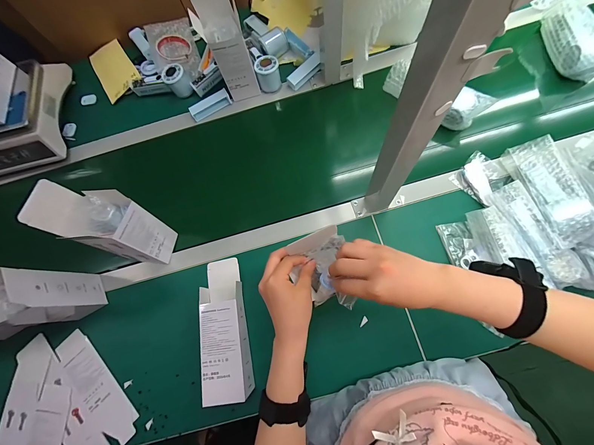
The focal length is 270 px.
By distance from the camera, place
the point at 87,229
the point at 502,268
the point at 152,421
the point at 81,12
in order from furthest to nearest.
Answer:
the point at 81,12
the point at 152,421
the point at 87,229
the point at 502,268

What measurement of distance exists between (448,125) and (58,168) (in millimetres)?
945

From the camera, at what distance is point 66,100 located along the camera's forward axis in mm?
717

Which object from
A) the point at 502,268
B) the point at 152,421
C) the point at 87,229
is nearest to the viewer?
the point at 502,268

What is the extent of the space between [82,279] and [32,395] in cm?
24.9

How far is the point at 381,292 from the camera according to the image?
27.5cm

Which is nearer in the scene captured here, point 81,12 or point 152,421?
point 152,421

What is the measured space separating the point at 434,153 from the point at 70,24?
959 mm

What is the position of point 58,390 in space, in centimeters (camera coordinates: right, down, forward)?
(-47.0, 33.3, 54.0)

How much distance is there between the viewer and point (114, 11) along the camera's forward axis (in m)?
0.730

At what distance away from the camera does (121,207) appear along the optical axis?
47.9 cm

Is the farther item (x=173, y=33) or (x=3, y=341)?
(x=173, y=33)

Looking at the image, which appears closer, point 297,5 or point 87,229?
point 87,229

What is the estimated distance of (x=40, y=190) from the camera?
391 mm

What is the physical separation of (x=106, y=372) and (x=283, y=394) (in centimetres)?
43.5

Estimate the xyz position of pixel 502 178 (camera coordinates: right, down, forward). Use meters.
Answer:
(0.415, -0.089, 0.553)

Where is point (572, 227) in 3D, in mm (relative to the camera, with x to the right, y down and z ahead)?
(450, 8, 446)

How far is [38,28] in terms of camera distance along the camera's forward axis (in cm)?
69.5

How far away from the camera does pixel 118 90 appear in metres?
0.722

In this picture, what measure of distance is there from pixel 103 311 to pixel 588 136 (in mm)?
1035

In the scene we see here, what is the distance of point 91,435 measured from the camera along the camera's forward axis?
51.4 cm

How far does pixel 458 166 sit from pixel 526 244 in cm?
19.5

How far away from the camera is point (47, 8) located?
2.189ft
